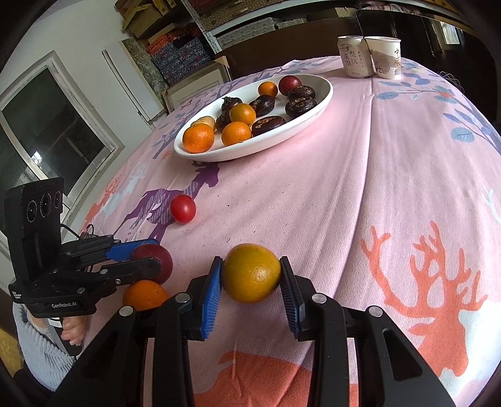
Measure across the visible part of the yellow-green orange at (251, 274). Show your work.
Actual size ≈ 3.5 cm
Opposite edges: (251, 243), (251, 303)
Size in pixels = 303 - 243 = 60 px
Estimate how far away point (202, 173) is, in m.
0.25
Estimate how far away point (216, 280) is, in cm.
9.9
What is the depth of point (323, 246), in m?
0.12
